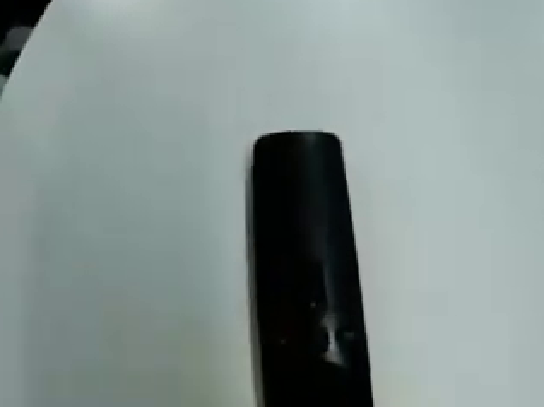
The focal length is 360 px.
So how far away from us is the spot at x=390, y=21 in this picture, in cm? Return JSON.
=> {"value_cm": 20.4}
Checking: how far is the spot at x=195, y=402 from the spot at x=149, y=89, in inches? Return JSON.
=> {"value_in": 6.4}
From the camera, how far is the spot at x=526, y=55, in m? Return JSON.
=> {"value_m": 0.188}
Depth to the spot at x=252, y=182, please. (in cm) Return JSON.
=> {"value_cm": 15.9}
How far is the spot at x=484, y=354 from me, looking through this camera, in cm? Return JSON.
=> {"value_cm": 11.7}
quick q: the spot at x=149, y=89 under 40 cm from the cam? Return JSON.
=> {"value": true}
